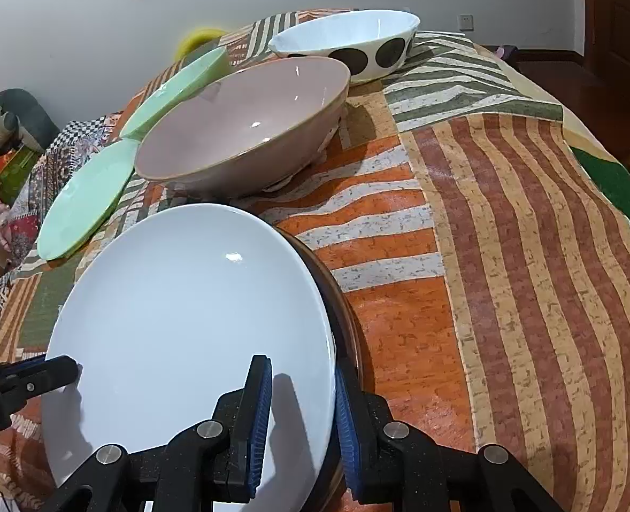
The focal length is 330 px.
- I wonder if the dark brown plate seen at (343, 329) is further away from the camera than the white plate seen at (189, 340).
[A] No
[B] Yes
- A
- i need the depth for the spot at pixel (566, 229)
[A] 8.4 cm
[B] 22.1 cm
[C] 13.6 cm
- C
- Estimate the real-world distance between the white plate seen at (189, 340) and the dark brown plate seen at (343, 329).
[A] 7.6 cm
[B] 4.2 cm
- A
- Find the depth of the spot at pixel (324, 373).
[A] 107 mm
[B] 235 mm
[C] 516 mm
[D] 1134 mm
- A
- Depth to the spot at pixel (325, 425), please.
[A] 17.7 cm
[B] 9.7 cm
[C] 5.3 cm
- B
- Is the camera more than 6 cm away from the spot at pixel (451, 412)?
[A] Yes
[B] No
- A
